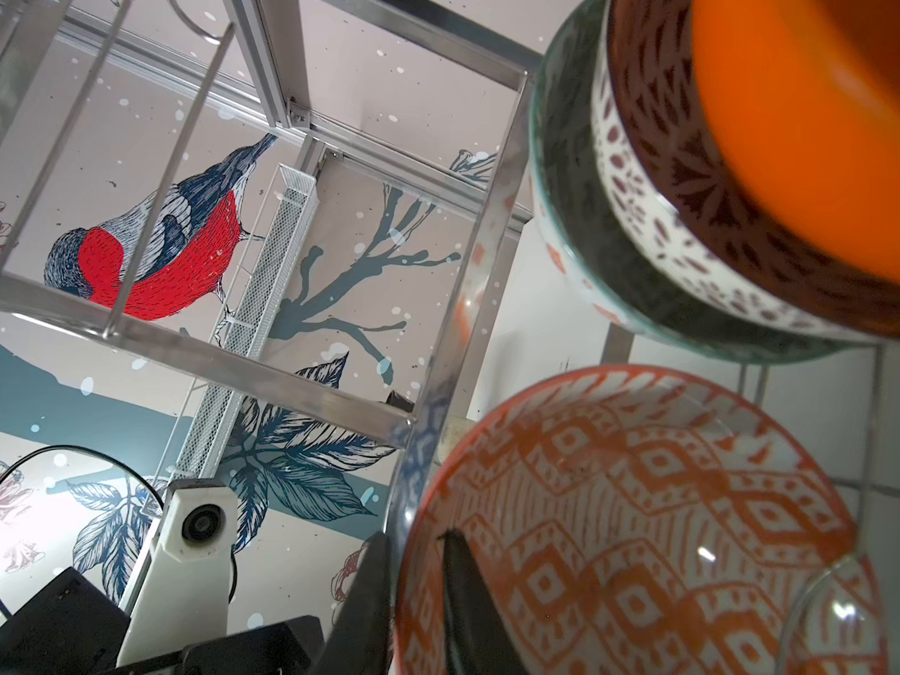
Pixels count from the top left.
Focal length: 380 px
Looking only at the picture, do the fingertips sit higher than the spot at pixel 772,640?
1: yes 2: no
1
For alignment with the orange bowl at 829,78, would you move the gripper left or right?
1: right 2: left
1
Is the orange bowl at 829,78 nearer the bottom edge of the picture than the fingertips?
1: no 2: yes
1
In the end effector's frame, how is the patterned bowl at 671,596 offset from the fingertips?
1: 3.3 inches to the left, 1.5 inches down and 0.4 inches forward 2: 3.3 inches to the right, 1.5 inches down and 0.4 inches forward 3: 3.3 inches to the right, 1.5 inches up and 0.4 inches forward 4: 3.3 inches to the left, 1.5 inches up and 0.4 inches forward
2
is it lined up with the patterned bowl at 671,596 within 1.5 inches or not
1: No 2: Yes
1
